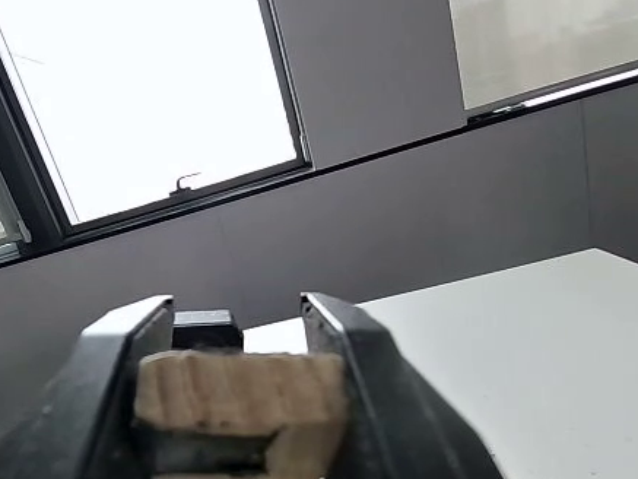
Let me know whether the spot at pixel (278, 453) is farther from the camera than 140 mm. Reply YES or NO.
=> NO
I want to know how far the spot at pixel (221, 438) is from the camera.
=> 62 mm
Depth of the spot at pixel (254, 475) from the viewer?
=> 69 mm
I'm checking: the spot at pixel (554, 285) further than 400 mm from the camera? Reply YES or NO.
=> YES
